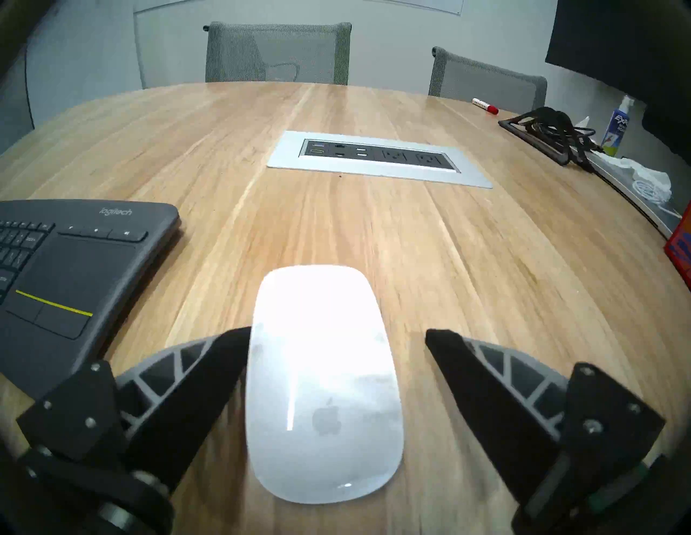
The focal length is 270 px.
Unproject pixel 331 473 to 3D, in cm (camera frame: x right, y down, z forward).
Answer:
(-0.3, 7.3, 8.0)

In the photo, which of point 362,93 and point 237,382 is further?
point 362,93

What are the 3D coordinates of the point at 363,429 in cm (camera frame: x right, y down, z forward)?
(0.8, 6.1, 8.8)

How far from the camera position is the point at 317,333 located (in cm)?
10.4

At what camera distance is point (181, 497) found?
0.07 metres

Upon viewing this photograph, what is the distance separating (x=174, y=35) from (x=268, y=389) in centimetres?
301.4

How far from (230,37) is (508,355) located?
103.3 centimetres

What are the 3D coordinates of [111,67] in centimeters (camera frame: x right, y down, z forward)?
(-177.6, -149.1, 149.6)

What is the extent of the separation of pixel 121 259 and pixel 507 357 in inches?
7.34

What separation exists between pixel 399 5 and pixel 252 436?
2.72 metres

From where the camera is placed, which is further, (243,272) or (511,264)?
(511,264)

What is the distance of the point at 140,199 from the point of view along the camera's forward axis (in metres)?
0.20

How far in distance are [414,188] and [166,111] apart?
46.9 cm

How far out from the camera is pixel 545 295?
162 mm

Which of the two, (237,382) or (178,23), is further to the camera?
(178,23)

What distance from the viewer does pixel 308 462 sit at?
0.08 metres

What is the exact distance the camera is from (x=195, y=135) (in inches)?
12.82

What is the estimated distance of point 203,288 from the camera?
144 millimetres

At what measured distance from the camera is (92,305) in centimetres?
10.9

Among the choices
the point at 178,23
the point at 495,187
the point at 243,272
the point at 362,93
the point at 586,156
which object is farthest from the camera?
the point at 178,23

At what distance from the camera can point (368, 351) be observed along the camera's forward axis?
10.1cm

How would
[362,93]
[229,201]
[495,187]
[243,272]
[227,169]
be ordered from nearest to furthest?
[243,272] < [229,201] < [227,169] < [495,187] < [362,93]

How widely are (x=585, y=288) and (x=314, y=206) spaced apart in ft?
0.73
